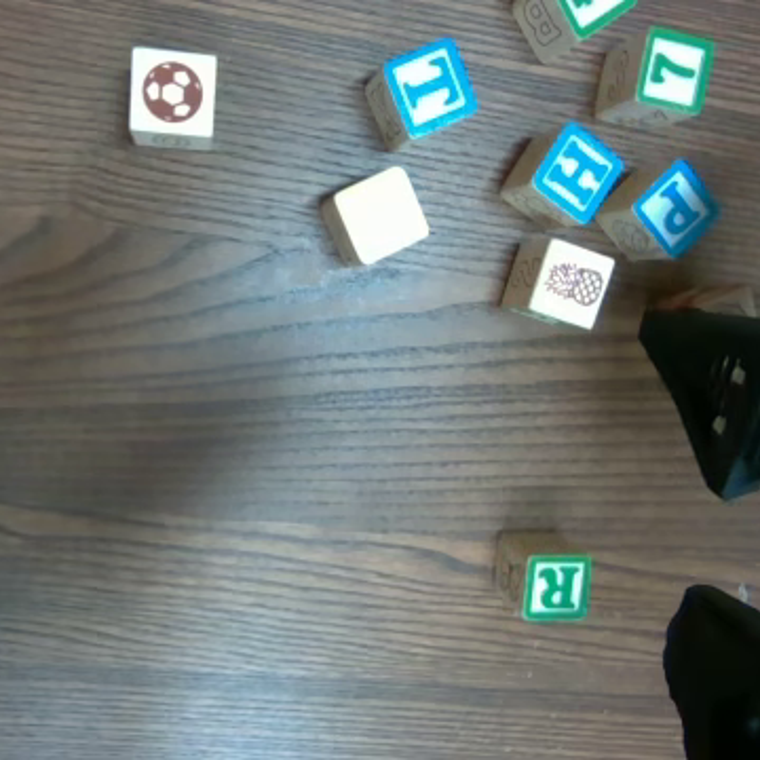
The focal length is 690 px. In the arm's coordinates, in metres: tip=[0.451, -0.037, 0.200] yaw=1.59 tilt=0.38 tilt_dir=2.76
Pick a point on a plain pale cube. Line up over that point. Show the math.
Plain pale cube: at (378, 216)
Where the gripper would land: (226, 409)
Offset right in the picture ≈ 0.057 m
Offset up in the picture ≈ 0.079 m
Picture right, in the arm's axes = (cos(yaw), sin(yaw)) = (cos(1.59), sin(1.59)) = (-0.019, 1.000)
Picture up, in the arm's axes = (-sin(yaw), cos(yaw)) = (-1.000, -0.019)
Move = offset right · picture right + offset up · picture up = 0.057 · (-0.019, 1.000) + 0.079 · (-1.000, -0.019) = (-0.080, 0.055) m
Goal = tip + move = (0.451, -0.037) + (-0.080, 0.055) = (0.371, 0.018) m
Distance to move = √((-0.080)² + 0.055²) = 0.097 m
Lined up before moving (within 0.02 m)? 0.097 ≥ 0.02, so no
